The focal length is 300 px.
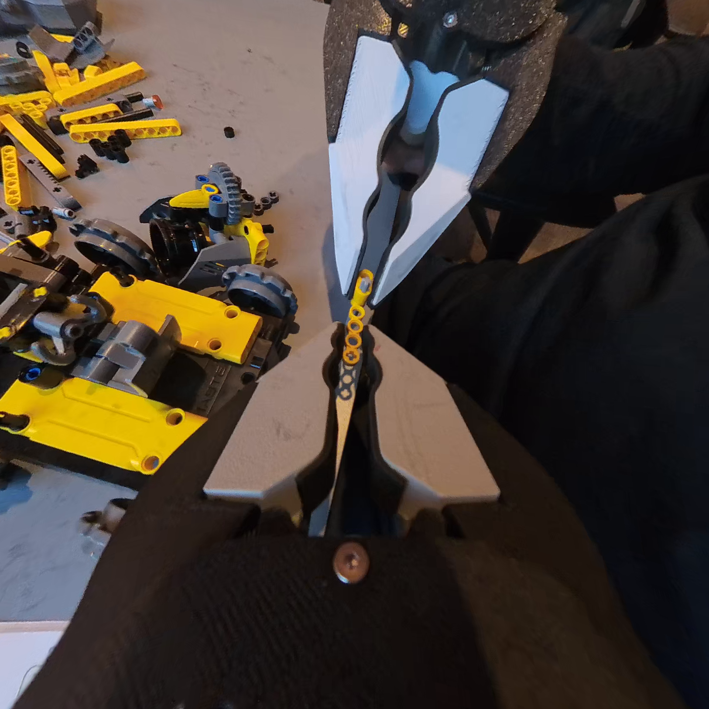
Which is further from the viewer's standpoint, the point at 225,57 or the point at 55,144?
the point at 225,57

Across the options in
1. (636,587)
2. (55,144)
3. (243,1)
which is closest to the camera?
(636,587)

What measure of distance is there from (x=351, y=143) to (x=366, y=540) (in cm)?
14.2

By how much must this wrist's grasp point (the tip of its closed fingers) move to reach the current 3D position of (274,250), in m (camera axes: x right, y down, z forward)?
(-0.053, -0.053, 0.044)

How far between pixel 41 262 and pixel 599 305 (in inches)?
9.89

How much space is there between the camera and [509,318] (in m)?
0.171

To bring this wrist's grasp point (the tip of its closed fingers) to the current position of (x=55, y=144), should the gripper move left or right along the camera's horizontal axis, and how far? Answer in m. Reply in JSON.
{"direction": "left", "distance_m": 0.206}

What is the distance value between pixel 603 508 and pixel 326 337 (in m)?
0.124

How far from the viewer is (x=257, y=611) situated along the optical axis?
0.044m

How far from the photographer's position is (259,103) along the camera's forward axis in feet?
0.837

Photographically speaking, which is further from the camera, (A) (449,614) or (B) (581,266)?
(B) (581,266)

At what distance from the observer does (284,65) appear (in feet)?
0.924

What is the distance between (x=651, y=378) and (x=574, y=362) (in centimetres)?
2.6

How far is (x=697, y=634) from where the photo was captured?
93 mm

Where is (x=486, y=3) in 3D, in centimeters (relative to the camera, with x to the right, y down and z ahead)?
(5.0, -13.3, 11.3)

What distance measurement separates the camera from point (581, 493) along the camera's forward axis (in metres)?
0.118

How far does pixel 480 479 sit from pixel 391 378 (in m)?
0.039

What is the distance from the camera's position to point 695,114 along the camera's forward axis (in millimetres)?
211

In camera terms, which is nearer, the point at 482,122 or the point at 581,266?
the point at 482,122

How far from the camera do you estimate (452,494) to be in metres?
0.064

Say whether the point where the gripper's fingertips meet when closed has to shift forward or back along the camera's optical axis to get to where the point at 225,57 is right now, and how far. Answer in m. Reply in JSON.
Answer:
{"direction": "forward", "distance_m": 0.123}

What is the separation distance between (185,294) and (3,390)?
0.247 ft

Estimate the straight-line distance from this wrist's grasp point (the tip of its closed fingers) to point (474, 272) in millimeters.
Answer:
186

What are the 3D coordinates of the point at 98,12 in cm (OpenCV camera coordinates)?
(-24.1, -32.3, 28.1)

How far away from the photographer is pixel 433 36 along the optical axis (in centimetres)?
12.1

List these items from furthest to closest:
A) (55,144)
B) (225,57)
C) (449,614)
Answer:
(225,57) > (55,144) > (449,614)

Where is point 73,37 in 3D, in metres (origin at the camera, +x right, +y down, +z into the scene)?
(-0.239, -0.270, 0.253)
